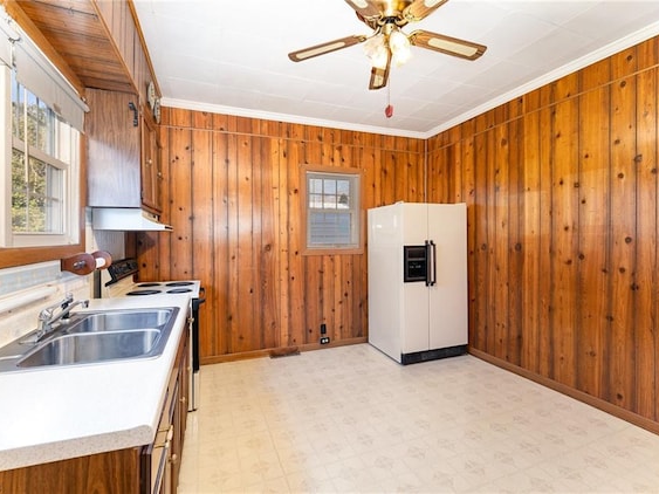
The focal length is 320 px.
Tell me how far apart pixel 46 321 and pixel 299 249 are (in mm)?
2603

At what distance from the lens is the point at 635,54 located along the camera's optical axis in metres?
2.32

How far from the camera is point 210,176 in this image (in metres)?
3.47

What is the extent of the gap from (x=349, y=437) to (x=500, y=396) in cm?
142

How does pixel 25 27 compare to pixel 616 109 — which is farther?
pixel 616 109

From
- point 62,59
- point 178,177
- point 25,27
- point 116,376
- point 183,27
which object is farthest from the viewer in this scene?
point 178,177

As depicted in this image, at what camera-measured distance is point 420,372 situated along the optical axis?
3.24m

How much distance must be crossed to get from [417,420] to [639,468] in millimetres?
1253

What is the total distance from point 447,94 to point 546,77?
0.82m

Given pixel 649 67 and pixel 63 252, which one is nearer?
pixel 63 252

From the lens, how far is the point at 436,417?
8.00ft

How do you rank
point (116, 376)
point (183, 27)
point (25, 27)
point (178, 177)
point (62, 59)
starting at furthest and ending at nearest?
point (178, 177) > point (183, 27) > point (62, 59) > point (25, 27) > point (116, 376)

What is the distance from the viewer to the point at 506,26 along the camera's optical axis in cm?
221

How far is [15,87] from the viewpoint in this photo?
148 cm

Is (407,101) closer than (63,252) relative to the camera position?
No

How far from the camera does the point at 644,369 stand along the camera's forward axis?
2287 millimetres

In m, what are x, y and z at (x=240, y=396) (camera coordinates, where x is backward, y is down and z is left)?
(-2.74, 1.27, 0.76)

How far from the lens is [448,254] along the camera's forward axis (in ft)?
12.0

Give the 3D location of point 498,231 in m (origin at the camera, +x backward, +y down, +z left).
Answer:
(-3.41, -0.17, -1.76)

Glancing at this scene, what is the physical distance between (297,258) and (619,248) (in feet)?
9.45

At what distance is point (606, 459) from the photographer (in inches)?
78.1

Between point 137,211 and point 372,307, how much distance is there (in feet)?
9.05

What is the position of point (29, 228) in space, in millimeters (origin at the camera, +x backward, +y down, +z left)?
(-1610, -91, 1507)
